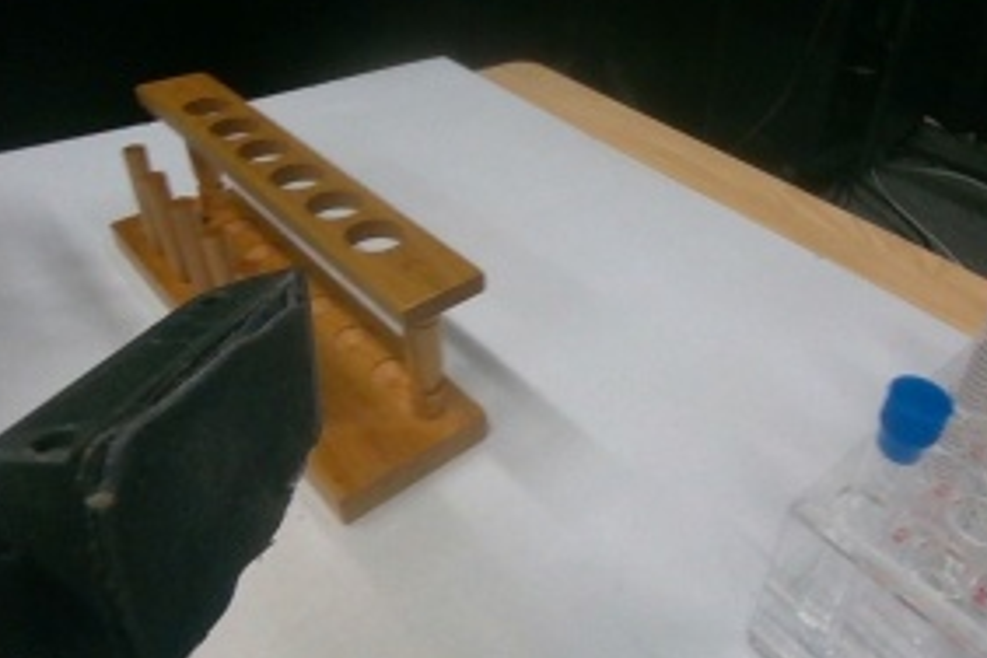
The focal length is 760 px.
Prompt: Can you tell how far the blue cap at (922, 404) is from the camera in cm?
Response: ~19 centimeters

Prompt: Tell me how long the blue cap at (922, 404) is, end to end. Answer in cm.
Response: ~2 centimeters

